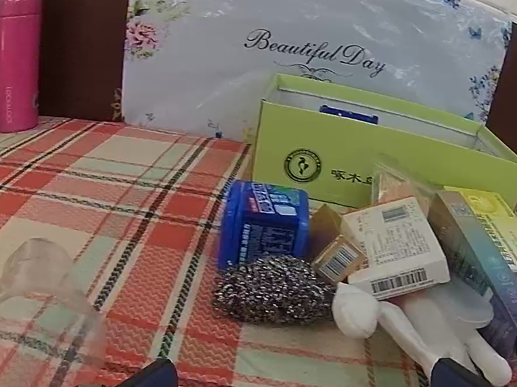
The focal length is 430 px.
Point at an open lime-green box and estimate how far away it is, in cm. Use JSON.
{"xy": [385, 156], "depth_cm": 38.8}
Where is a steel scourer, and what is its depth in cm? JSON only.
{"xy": [272, 295], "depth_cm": 25.3}
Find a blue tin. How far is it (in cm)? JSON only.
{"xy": [266, 226], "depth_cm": 27.4}
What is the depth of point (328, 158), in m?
0.392
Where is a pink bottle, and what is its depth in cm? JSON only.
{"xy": [16, 58], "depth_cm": 40.4}
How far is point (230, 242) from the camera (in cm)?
28.0
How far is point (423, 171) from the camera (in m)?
0.394
